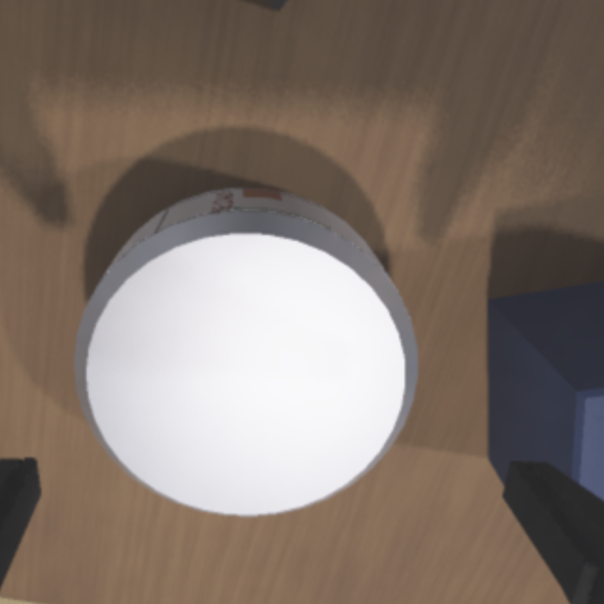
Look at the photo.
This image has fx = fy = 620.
<question>To line the hand up with the can, how far left or right, and how far up or down? Round it.</question>
<answer>0.00 m left / 0.01 m up</answer>
<question>State the lateral offset of point <21, 78> with respect to the gripper tips.
[a] 0.06 m left
[b] 0.06 m right</question>
<answer>[a] 0.06 m left</answer>
<question>Would the hand remain short of point <238, 194> following a 0.08 m forward move along its axis?
[a] Yes
[b] No</question>
<answer>[b] No</answer>
<question>how do i move the hand so it points straight at point <238, 194>, left/right and up/down
[a] 0.01 m left / 0.04 m down
[b] 0.01 m left / 0.04 m up</question>
<answer>[b] 0.01 m left / 0.04 m up</answer>
<question>From the camera's perspective on the wrist, up or down to point at point <21, 78>?
[a] up
[b] down</question>
<answer>[a] up</answer>
<question>How far forward must the end effector still travel before its fingertips come level with the can? Round it.</question>
<answer>0.04 m</answer>
